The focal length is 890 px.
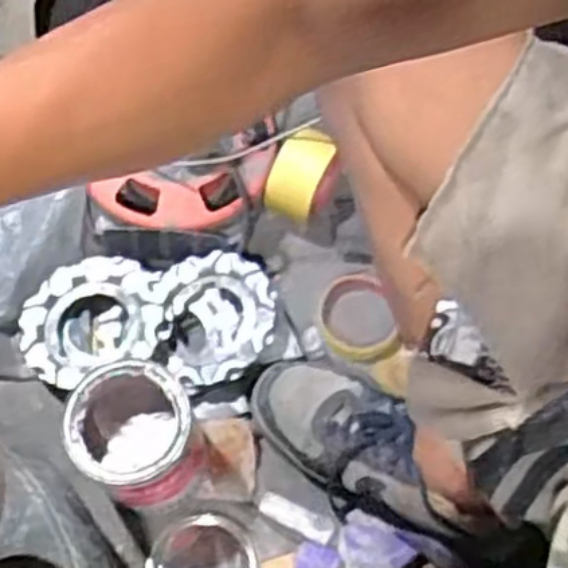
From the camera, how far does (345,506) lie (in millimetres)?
813

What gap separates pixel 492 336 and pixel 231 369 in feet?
1.036

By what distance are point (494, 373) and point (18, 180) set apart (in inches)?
13.12

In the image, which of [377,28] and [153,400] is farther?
[153,400]

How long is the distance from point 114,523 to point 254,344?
205mm

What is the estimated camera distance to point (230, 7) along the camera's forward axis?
0.381 metres

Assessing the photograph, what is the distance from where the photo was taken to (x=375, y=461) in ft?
2.465

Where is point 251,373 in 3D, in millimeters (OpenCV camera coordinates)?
(-31, 87, 851)

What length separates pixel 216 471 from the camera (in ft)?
2.666

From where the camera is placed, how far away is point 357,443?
2.515 feet

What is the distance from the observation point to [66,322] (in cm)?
86.0

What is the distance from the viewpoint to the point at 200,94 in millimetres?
389

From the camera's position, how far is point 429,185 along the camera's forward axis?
601 mm

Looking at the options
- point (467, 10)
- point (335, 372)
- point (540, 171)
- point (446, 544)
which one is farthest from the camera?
point (335, 372)

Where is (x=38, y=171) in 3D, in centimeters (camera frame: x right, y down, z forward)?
(-10.6, -4.8, 37.9)

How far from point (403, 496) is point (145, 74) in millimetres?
475

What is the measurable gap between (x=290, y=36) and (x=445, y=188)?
217 mm

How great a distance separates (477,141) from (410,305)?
0.142 metres

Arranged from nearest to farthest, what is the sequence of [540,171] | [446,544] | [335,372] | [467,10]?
[467,10]
[540,171]
[446,544]
[335,372]

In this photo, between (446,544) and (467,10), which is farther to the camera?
(446,544)

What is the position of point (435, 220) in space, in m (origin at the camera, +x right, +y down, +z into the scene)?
(0.098, -0.041, 0.575)

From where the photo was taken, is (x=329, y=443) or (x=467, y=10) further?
(x=329, y=443)

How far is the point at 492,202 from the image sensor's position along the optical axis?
566 mm
